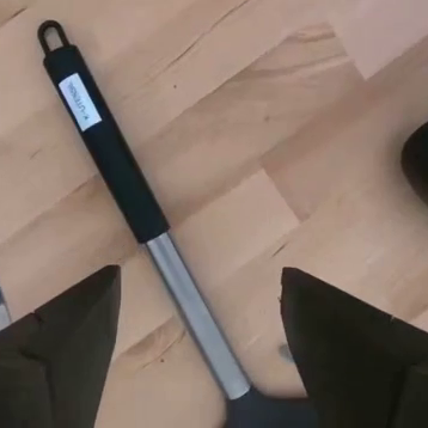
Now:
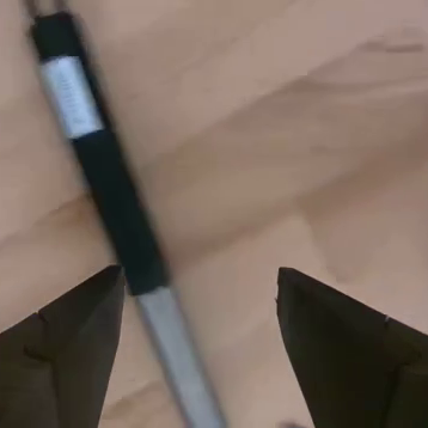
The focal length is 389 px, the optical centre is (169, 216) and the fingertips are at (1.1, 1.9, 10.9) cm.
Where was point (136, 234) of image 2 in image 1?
[137, 195]
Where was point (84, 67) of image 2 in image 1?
[88, 80]
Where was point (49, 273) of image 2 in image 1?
[76, 238]
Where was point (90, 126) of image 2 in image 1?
[96, 120]
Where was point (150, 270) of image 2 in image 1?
[152, 222]
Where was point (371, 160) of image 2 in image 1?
[310, 121]
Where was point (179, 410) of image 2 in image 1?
[193, 339]
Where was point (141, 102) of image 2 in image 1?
[131, 100]
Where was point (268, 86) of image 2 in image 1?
[222, 77]
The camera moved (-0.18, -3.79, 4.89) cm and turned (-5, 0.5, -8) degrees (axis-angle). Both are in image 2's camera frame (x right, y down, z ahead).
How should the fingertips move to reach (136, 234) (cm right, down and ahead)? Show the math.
Same point in image 1: (137, 195)
Lens distortion: small
Without the rotation = (137, 195) rotated by (5, -0.5, 8) degrees = (139, 156)
Disparity in y = 156 - 234 = -78 px
Pixels from centre = 156 - 216 = -60 px
Depth = (focal length × move down - pixels from centre × move ahead) / disparity = (389 × (-3.79) - (-60) × 4.89) / (-78) = (-1474.31 - (-293.4)) / (-78) = -1180.91 / (-78) = 15.1 cm
Right of the camera = (x - centre x) × depth / focal length = (136 - 169) × 15.1 / 389 = -1.3 cm
Down from the camera = (y - centre y) × depth / focal length = (234 - 216) × 15.1 / 389 = 0.7 cm
From the fingertips = (right, down, depth) - fingertips = (-1.3, 0.7, 15.1) - (1.1, 1.9, 10.9) = (-2.4, -1.2, 4.2) cm
Between the fingers? no
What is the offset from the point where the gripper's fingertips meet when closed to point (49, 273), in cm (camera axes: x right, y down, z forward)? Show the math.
Same point in image 1: (76, 238)
Lens distortion: small
Without the rotation = (76, 238) rotated by (5, -0.5, 8) degrees = (73, 191)
Disparity in y = 191 - 273 = -82 px
Pixels from centre = 191 - 216 = -25 px
Depth = (focal length × move down - pixels from centre × move ahead) / disparity = (389 × (-3.79) - (-25) × 4.89) / (-82) = (-1474.31 - (-122.25)) / (-82) = -1352.06 / (-82) = 16.5 cm
Right of the camera = (x - centre x) × depth / focal length = (49 - 169) × 16.5 / 389 = -5.1 cm
Down from the camera = (y - centre y) × depth / focal length = (273 - 216) × 16.5 / 389 = 2.4 cm
From the fingertips = (right, down, depth) - fingertips = (-5.1, 2.4, 16.5) - (1.1, 1.9, 10.9) = (-6.2, 0.5, 5.6) cm
Between the fingers? no
